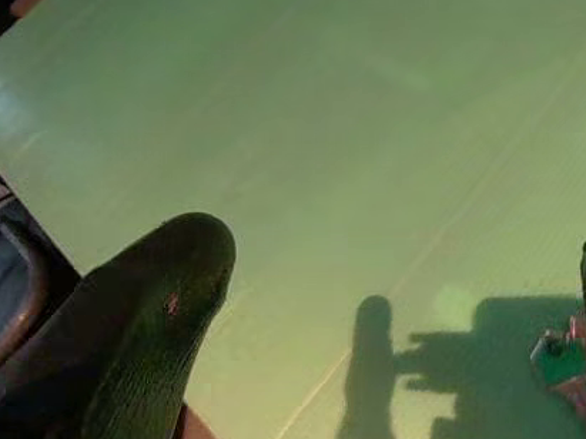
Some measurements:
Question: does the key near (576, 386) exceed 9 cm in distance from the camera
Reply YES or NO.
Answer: YES

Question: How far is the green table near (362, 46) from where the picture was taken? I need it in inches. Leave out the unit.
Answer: 12.3

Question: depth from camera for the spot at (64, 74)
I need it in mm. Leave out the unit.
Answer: 422

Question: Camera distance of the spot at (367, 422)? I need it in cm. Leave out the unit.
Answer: 21.2

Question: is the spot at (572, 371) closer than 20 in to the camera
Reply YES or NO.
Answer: YES

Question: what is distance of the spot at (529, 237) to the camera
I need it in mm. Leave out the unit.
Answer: 219

